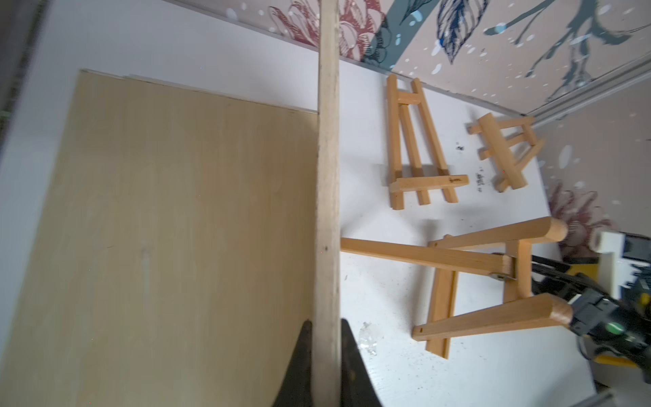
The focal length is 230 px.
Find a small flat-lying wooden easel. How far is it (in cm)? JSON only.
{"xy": [500, 144], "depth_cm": 57.0}
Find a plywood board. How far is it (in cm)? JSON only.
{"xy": [165, 304], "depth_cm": 27.6}
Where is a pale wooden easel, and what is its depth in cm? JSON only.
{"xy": [525, 311], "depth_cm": 19.4}
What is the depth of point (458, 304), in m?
0.46
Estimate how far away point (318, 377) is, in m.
0.06
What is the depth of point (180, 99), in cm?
33.0
